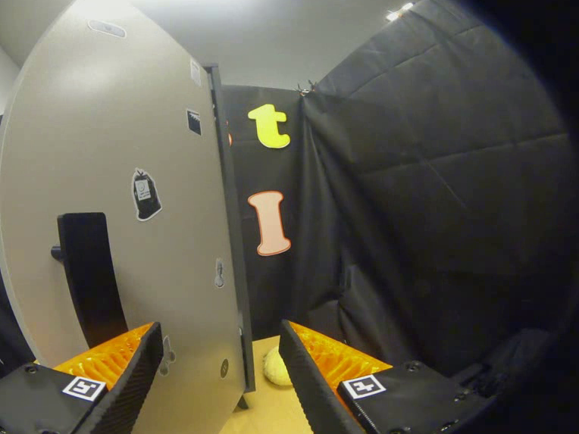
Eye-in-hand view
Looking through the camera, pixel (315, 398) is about 75 millimetres away.
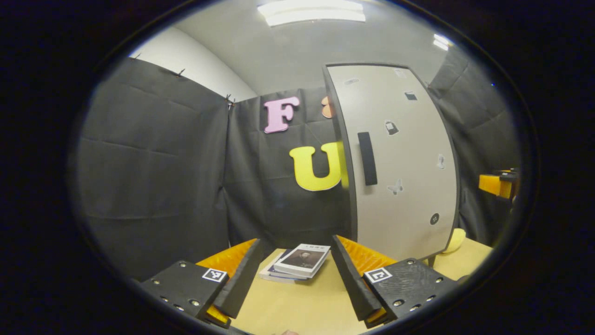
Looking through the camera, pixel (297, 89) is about 1144 millimetres away.
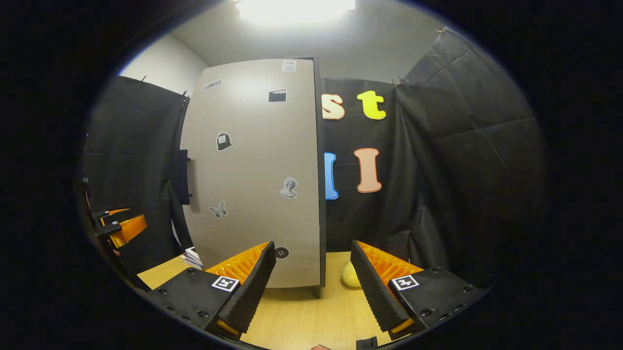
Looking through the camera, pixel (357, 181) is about 883 millimetres away.
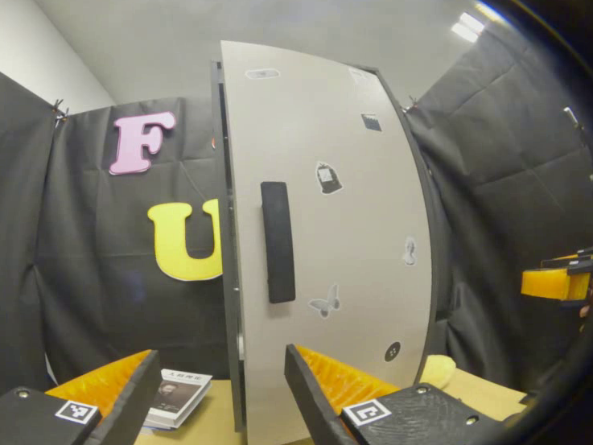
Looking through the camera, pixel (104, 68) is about 1567 millimetres away.
